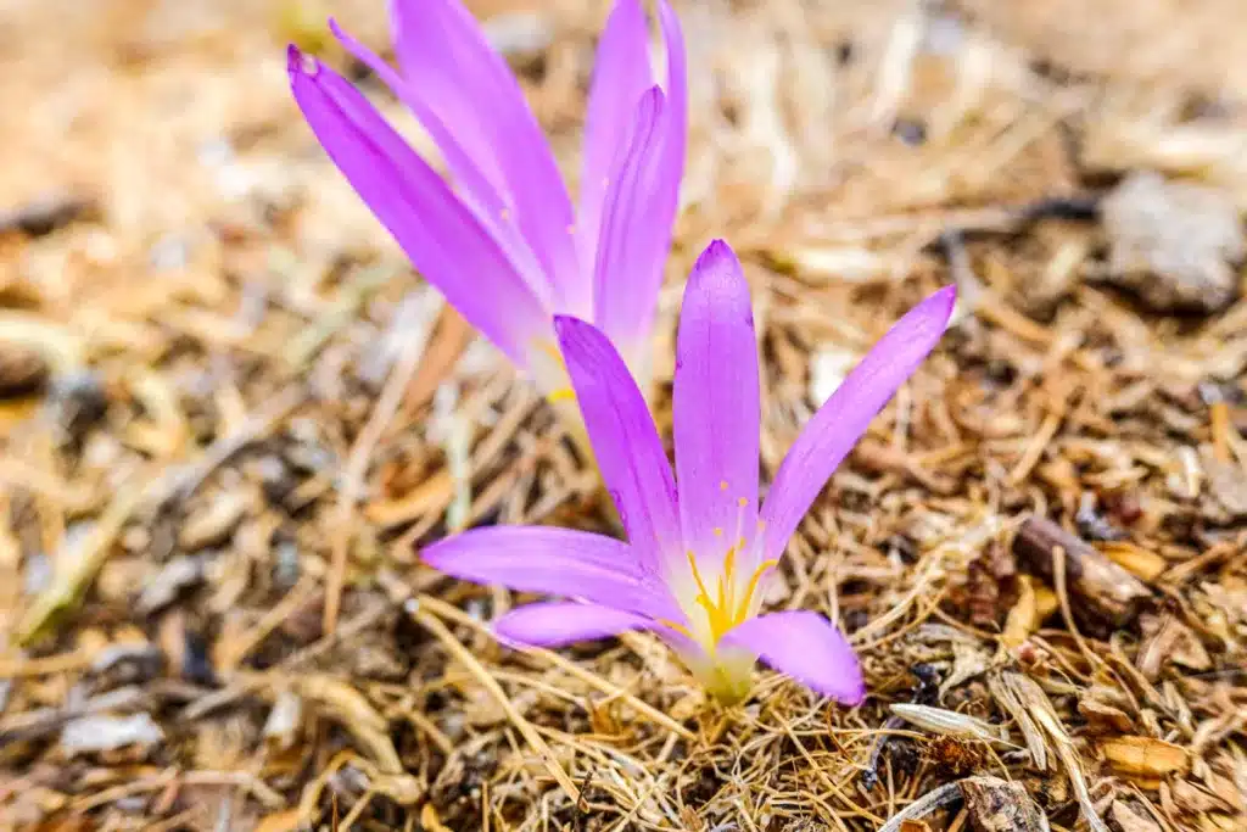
Measured across, the purple petal at pixel [716, 407] comes to 0.8 centimeters.
In reality, the purple flower at pixel [709, 501] is 4.7 centimeters wide.
The real width of the wood chip at pixel [1081, 571] is roughly 0.5 centimeters.
Given the purple petal at pixel [716, 407] and the small stone at pixel [110, 733], the farther one from the lens is the small stone.
